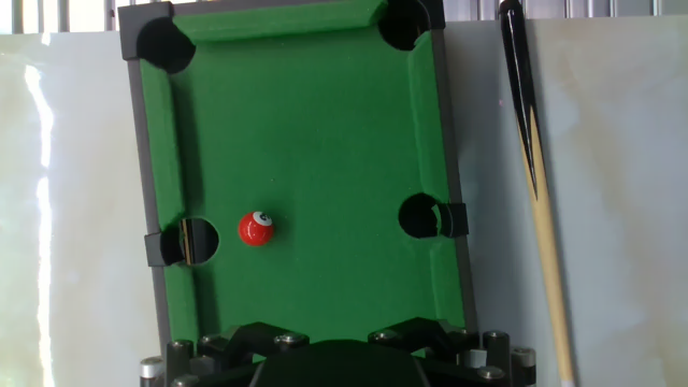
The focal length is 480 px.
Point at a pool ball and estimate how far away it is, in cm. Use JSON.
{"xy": [256, 229], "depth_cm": 34.6}
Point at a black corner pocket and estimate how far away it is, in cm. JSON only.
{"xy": [166, 47], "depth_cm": 36.3}
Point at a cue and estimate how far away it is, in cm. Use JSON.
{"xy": [512, 19], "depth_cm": 41.0}
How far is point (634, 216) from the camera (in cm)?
42.6
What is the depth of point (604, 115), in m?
0.43
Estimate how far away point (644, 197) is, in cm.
42.6
